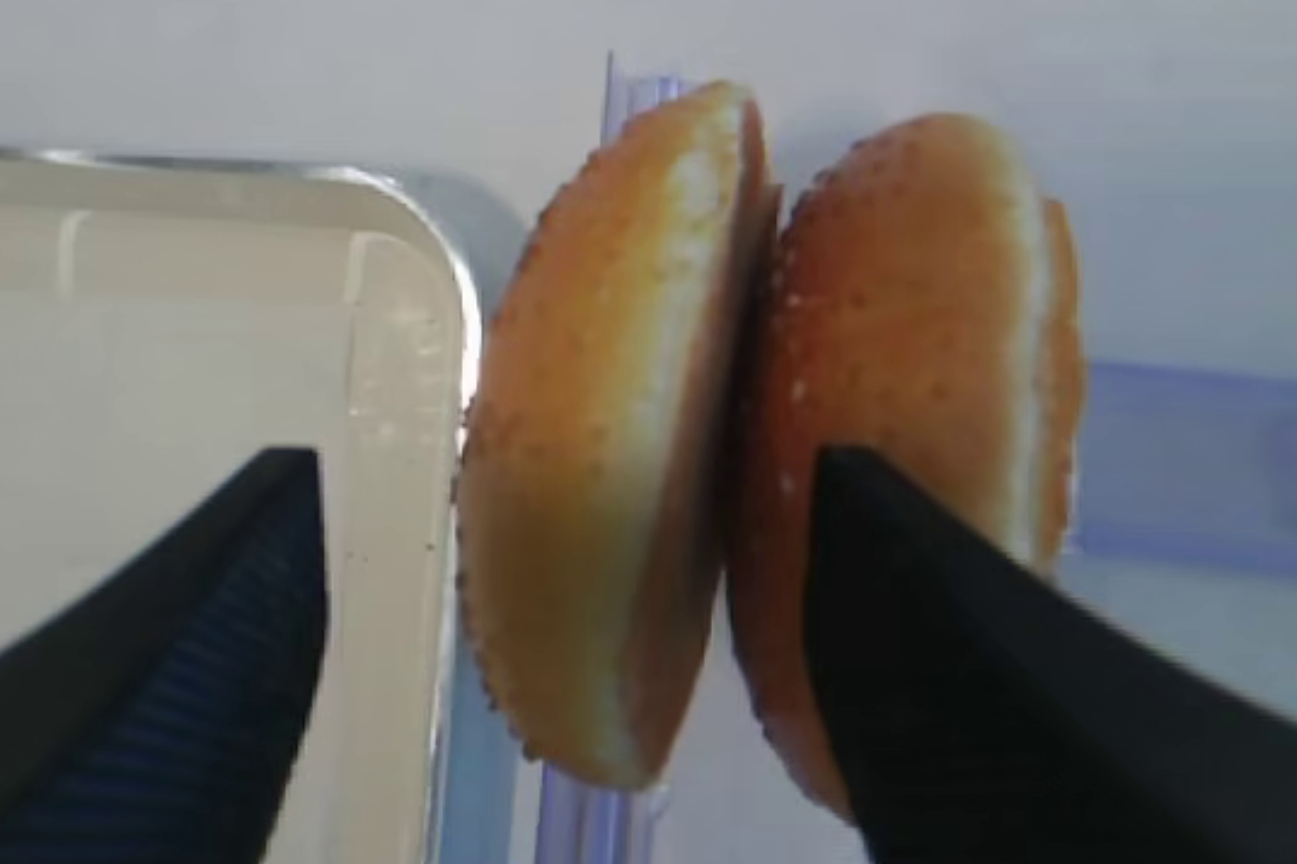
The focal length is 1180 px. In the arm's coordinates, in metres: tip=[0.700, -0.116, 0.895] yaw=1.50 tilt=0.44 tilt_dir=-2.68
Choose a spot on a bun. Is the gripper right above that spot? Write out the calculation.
Bun: at (591, 543)
Where the gripper would land: (564, 524)
Gap right in the image ~ 0.003 m
Gap up in the image ~ -0.002 m
Image right, in the arm's axes = (cos(yaw), sin(yaw)) = (cos(1.50), sin(1.50)) = (0.071, 0.997)
Image up, in the arm's axes = (-sin(yaw), cos(yaw)) = (-0.997, 0.071)
Move = gap right * image right + gap up * image up = 0.003 * (0.071, 0.997) + (-0.002) * (-0.997, 0.071) = (0.002, 0.003) m
Target = tip + move = (0.700, -0.116) + (0.002, 0.003) = (0.702, -0.113) m
Distance to move = sqrt(0.002**2 + 0.003**2) = 0.004 m
Lined up (within 0.02 m)? 0.004 < 0.02, so yes
